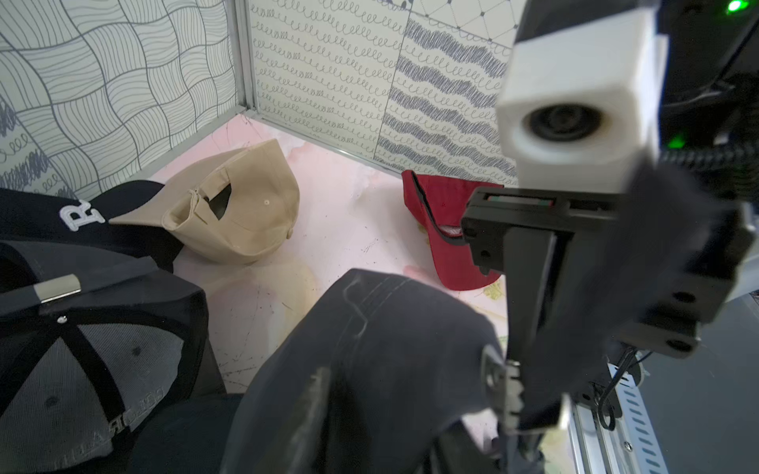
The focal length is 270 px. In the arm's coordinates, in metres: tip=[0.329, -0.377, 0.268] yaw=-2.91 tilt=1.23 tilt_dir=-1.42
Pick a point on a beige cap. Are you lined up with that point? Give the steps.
Beige cap: at (238, 205)
Going straight down, the gripper lands at: (325, 456)
Error right in the image ≈ -0.166 m
Error up in the image ≈ 0.275 m
Image right, in the arm's axes = (cos(yaw), sin(yaw)) = (cos(-2.91), sin(-2.91)) = (-0.973, -0.230)
Image up, in the arm's axes = (-sin(yaw), cos(yaw)) = (0.230, -0.973)
Move = error right × image right + error up × image up = -0.166 × (-0.973, -0.230) + 0.275 × (0.230, -0.973) = (0.225, -0.229) m
Goal = tip + move = (0.329, -0.377) + (0.225, -0.229) = (0.554, -0.606) m
Distance to move = √(0.225² + (-0.229)²) = 0.321 m
Lined up (within 0.02 m)? 0.321 ≥ 0.02, so no
